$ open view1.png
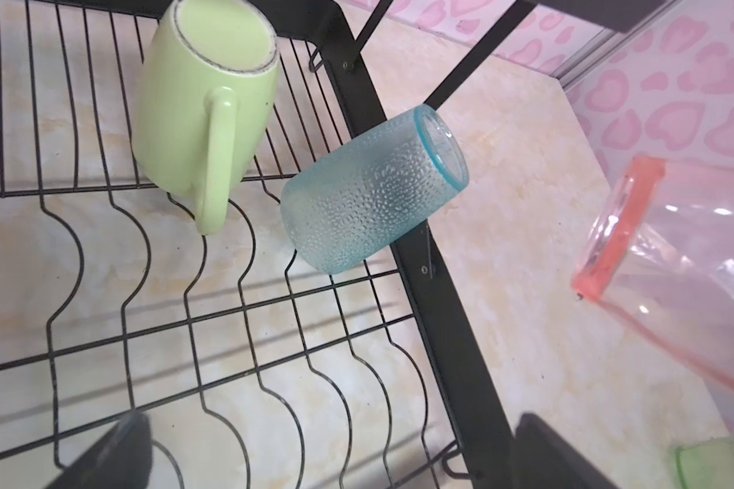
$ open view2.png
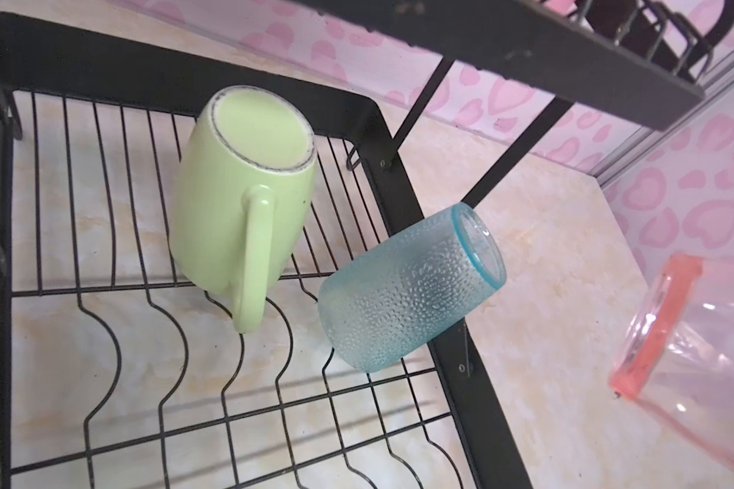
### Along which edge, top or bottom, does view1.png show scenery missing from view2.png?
bottom

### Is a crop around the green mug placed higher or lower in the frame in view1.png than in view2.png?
higher

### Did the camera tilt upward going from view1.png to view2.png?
yes

